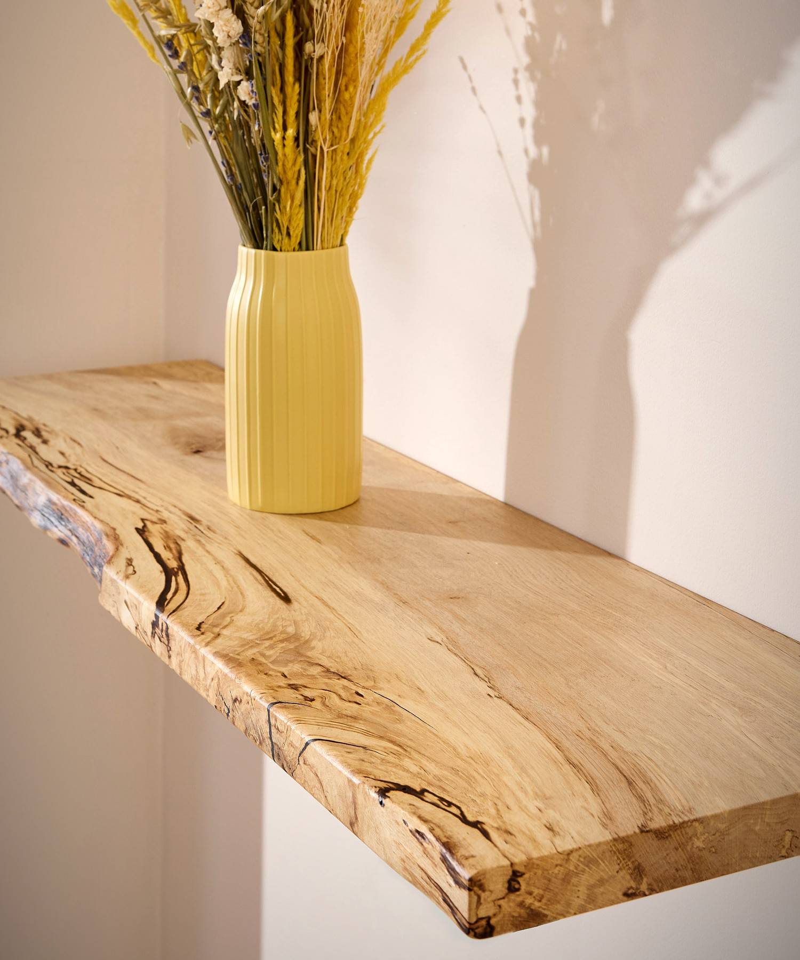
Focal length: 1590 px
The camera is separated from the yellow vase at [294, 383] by one thousand one hundred ninety-nine millimetres.
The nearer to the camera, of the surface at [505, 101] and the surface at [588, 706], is the surface at [588, 706].
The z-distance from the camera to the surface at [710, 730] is nine hundred forty-five millimetres.
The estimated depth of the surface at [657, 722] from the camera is nine hundred fifty millimetres.
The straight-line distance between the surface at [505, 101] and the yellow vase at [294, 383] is two hundred sixty-seven millimetres.
